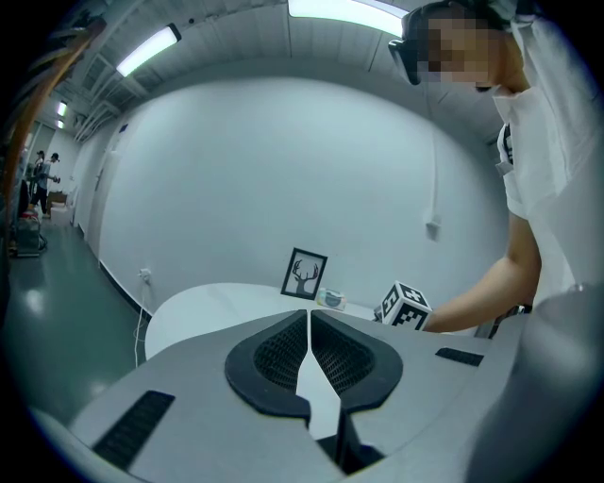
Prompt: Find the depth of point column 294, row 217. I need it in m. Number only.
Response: 0.694

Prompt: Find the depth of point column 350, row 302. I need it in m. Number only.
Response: 0.676

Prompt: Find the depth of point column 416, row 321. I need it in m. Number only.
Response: 0.180

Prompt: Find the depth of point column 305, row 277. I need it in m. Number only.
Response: 0.588

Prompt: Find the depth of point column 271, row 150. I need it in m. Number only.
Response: 0.707

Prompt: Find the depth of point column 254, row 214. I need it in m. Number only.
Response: 0.696

